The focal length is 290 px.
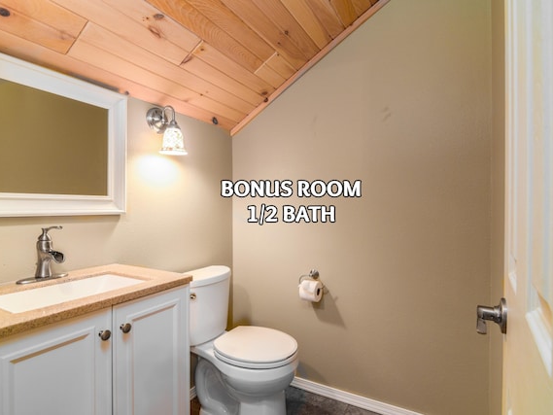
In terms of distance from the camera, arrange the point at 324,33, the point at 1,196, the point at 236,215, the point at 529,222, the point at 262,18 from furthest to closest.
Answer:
the point at 236,215
the point at 324,33
the point at 262,18
the point at 1,196
the point at 529,222

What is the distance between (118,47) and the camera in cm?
129

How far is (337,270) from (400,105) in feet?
3.47

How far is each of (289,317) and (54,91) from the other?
1786 mm

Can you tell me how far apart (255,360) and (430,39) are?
193 centimetres

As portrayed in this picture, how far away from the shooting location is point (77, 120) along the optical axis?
1.37m

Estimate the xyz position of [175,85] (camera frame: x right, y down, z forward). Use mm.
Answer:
(-548, -667, 1609)

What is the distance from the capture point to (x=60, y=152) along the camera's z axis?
52.3 inches

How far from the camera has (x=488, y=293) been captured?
1.41m

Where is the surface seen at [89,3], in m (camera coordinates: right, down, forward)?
(-0.69, -0.75, 1.10)

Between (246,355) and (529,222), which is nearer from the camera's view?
(529,222)

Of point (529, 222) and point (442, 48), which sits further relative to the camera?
point (442, 48)

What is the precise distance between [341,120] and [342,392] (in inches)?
67.6

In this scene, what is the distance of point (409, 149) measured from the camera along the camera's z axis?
1.61 m

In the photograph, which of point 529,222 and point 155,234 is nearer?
point 529,222

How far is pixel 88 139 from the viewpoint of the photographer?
4.65 feet

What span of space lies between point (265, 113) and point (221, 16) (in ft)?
2.54

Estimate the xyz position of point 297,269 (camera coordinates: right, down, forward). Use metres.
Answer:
(0.15, 0.42, 1.97)

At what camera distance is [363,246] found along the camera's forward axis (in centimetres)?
174

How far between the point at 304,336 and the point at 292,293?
30cm

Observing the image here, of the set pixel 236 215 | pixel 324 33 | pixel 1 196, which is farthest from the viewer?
pixel 236 215

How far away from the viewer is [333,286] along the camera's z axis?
1842 millimetres

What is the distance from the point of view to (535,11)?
0.30 metres
